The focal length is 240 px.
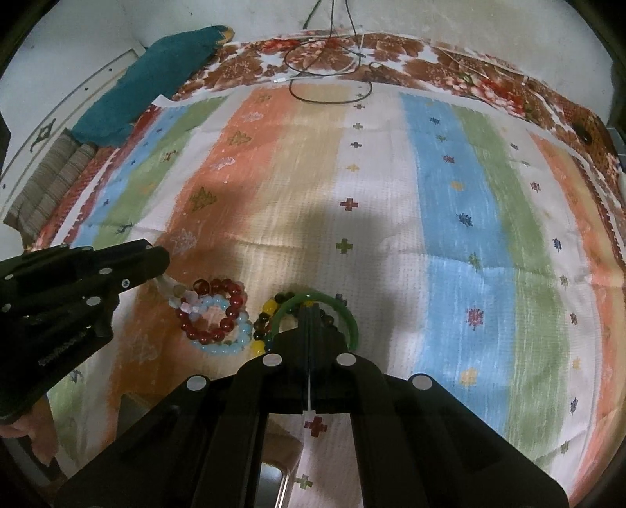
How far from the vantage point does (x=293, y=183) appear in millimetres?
286

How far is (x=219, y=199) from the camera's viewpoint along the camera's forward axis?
0.287 meters

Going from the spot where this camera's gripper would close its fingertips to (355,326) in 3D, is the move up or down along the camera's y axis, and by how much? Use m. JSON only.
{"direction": "down", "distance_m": 0.023}

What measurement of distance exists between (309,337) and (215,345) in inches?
5.77

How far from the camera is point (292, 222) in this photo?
25.9 cm

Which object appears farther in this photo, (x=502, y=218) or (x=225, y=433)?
(x=502, y=218)

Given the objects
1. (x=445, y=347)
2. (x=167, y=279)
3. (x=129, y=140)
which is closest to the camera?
(x=167, y=279)

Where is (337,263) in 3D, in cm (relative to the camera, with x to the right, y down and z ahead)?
(2.5, 0.7, 23.0)

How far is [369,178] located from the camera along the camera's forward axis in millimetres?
278

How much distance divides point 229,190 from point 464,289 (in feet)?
0.973

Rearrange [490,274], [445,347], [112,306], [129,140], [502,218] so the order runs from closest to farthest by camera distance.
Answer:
1. [112,306]
2. [445,347]
3. [490,274]
4. [502,218]
5. [129,140]

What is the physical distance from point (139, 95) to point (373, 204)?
728 millimetres

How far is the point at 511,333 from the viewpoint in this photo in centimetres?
17.2

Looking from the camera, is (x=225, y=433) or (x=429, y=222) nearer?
(x=225, y=433)

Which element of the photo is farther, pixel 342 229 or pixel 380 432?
pixel 342 229

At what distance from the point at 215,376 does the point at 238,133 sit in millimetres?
358

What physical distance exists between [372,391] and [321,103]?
44.6cm

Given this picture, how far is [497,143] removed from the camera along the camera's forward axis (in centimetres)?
31.1

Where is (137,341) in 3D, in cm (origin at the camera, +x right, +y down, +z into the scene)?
(-18.7, 9.2, 19.7)

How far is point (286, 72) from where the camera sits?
0.469 metres

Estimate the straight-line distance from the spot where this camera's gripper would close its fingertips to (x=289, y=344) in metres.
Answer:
0.039

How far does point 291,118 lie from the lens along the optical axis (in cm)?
35.8

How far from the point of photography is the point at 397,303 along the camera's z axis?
20.2 centimetres

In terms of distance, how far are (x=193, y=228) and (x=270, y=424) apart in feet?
0.763

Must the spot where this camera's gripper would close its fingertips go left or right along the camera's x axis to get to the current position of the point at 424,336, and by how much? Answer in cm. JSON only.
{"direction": "right", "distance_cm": 9.7}

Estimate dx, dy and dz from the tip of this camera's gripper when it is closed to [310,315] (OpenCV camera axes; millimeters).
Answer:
(-2, -9, -20)

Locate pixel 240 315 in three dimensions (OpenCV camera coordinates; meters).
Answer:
(-0.066, 0.055, 0.214)
